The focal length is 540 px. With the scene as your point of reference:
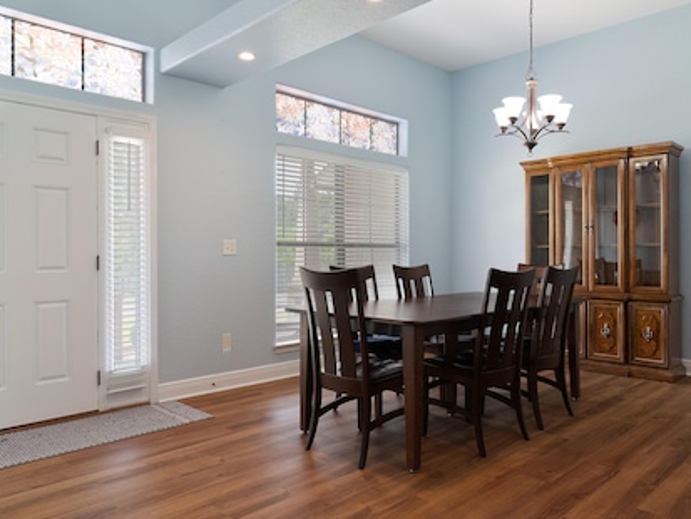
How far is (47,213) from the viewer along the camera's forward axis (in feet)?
11.5

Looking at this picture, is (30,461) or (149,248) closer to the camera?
(30,461)

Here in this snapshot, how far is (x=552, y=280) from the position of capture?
3.13 meters

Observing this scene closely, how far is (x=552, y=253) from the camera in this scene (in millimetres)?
4985

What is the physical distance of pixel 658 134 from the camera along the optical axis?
15.3ft

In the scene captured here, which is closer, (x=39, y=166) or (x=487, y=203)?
(x=39, y=166)

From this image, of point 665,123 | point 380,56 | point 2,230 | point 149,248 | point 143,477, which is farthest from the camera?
point 380,56

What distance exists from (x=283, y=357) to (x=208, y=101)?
7.17ft

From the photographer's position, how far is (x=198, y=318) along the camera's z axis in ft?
13.8

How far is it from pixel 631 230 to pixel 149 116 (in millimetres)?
3925

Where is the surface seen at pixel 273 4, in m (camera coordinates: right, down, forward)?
(-0.39, -1.40, 3.04)

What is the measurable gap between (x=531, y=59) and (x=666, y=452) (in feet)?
12.1

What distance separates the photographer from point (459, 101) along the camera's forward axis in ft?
20.5

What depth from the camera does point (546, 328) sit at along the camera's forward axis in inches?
125

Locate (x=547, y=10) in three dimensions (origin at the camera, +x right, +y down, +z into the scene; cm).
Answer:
(177, -217, 466)

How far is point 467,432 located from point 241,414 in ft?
4.89

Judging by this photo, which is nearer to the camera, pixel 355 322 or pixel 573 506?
pixel 573 506

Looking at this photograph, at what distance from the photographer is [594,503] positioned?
7.28 feet

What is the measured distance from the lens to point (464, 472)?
257 cm

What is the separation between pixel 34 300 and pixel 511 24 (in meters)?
4.47

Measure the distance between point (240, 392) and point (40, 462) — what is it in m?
1.56

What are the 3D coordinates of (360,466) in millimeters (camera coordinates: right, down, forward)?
(79, 1026, 2645)

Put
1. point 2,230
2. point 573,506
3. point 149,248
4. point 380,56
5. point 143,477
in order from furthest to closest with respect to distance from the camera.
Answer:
point 380,56 → point 149,248 → point 2,230 → point 143,477 → point 573,506
